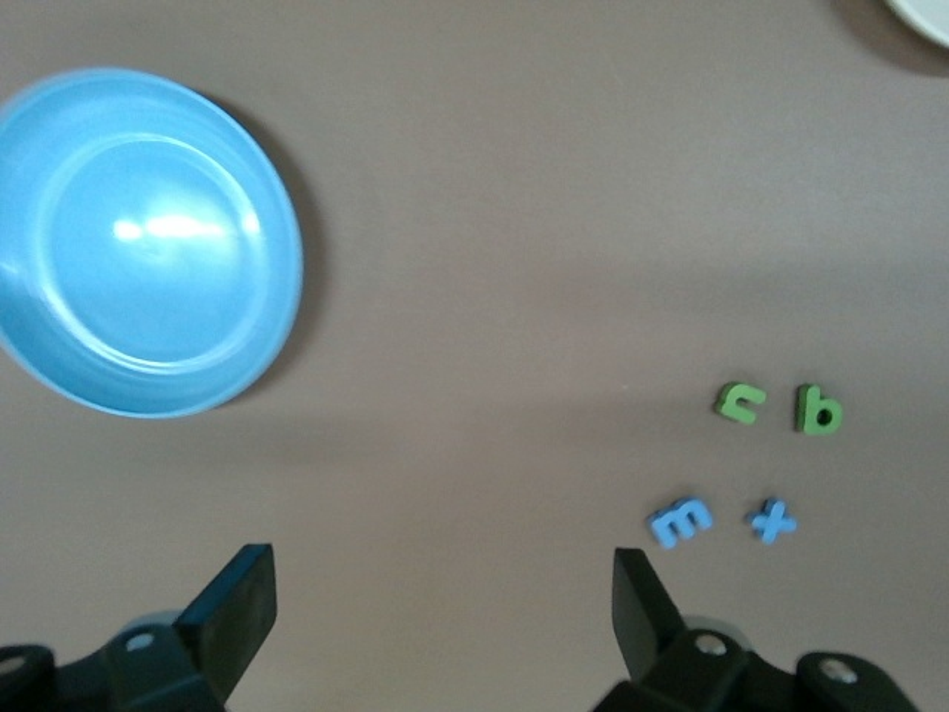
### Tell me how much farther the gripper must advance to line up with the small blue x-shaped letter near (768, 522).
Around 214 millimeters

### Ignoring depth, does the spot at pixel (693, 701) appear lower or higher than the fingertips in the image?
Lower

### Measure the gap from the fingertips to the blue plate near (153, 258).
Around 295 millimeters

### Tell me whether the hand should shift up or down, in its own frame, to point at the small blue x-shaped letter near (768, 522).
Down

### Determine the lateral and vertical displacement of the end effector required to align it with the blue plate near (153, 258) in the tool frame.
Left by 191 millimeters, then up by 109 millimeters

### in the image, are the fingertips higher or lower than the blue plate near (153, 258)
Lower

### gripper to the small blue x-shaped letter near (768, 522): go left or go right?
Right

